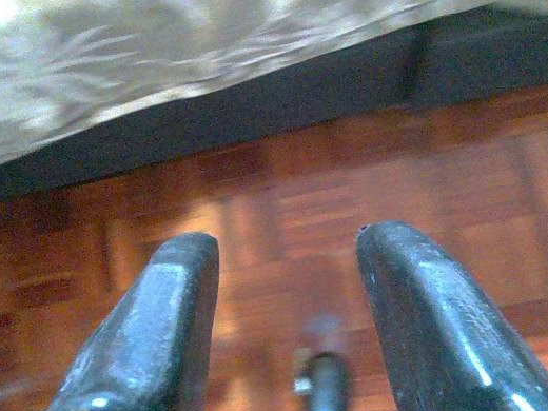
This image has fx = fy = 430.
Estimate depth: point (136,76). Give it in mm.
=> I'd say 486 mm.
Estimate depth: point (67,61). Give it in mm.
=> I'd say 451 mm.
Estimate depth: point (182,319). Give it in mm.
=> I'd say 64 mm.
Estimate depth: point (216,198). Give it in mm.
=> I'd say 771 mm.
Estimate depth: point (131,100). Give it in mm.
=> I'd say 533 mm.
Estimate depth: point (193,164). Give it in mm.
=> I'd say 790 mm.
